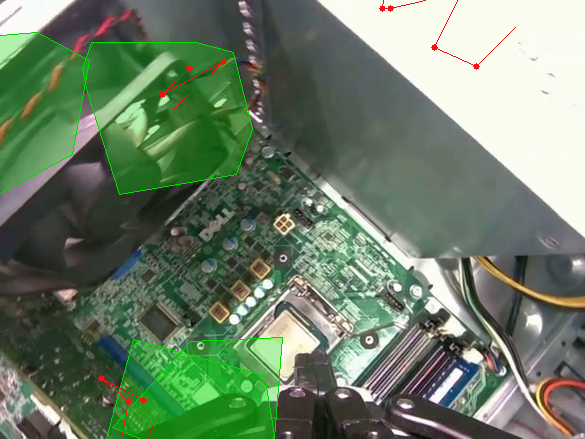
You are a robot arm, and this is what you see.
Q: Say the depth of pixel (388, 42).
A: Approx. 10.1 cm
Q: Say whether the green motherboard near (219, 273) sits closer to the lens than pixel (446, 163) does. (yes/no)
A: No
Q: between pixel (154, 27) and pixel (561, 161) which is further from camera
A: Pixel (154, 27)
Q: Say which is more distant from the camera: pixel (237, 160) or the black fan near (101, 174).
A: Pixel (237, 160)
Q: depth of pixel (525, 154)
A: Approx. 9.8 cm
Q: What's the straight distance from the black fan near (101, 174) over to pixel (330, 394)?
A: Approx. 10.4 cm
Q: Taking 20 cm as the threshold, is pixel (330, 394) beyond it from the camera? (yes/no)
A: No
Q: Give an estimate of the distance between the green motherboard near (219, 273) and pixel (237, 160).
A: Approx. 7.5 cm
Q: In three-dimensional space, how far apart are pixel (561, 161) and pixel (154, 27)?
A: Approx. 13.9 cm
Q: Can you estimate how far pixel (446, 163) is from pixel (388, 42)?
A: Approx. 4.3 cm
